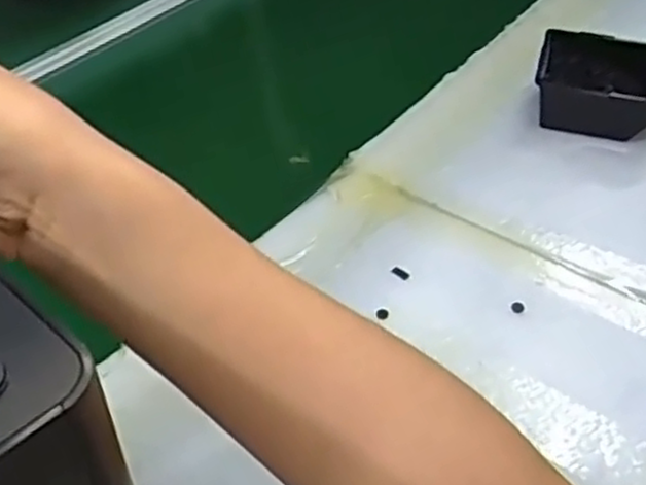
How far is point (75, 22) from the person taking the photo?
1215mm

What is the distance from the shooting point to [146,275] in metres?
0.27

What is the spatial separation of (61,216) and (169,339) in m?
0.06

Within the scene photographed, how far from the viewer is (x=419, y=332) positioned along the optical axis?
62.3 centimetres

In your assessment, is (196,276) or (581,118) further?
(581,118)

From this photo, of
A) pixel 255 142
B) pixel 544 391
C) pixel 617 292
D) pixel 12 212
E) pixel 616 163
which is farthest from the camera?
pixel 255 142

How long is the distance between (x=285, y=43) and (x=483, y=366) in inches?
55.99

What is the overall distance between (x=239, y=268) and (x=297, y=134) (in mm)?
1698

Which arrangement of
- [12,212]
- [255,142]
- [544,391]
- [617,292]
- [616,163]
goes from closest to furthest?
[12,212] < [544,391] < [617,292] < [616,163] < [255,142]

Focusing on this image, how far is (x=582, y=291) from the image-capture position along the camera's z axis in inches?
25.55

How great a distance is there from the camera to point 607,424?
1.814 feet

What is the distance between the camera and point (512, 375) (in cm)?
58.8

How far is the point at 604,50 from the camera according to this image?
85.1cm

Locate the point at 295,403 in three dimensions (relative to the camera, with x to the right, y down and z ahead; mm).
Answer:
(-9, 56, 280)

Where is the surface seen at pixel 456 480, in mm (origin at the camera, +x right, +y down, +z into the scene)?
(49, 87, 287)

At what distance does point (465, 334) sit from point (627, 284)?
153mm

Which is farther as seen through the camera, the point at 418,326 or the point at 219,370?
the point at 418,326

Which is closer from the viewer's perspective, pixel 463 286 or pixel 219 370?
pixel 219 370

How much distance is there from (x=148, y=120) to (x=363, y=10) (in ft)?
1.82

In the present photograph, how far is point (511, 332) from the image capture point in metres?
0.61

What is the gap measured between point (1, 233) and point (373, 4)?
156.7cm

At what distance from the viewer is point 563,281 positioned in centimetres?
65.8

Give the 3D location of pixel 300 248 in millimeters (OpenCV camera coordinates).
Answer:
(-19, 5, 696)
